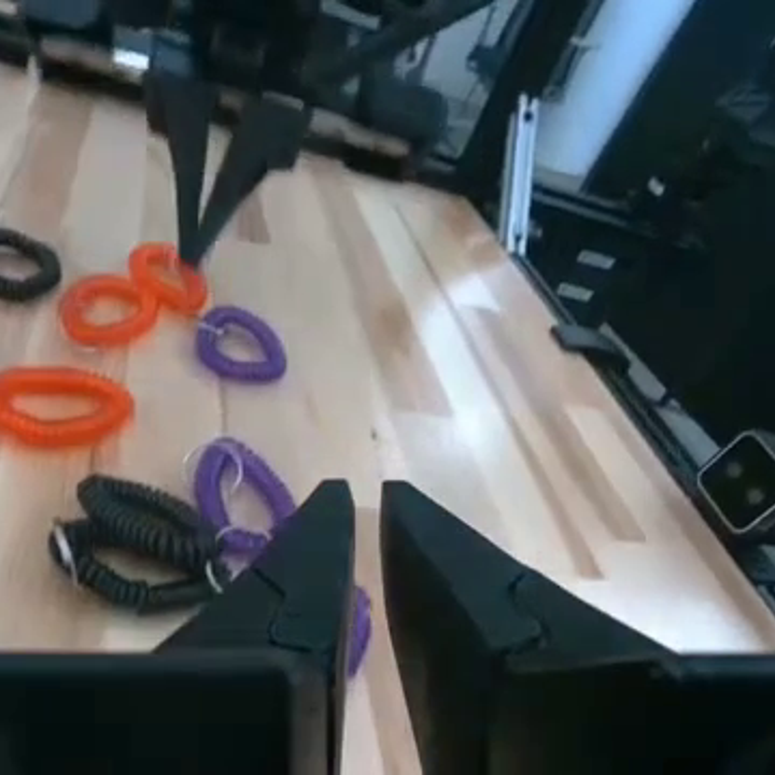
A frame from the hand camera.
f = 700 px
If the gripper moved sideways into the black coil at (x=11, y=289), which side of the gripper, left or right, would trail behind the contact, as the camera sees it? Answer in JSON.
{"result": "right"}
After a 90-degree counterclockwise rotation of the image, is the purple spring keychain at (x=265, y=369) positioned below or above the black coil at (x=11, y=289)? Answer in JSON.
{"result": "above"}
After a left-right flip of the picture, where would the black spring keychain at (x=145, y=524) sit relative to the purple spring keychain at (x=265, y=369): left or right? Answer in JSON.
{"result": "right"}
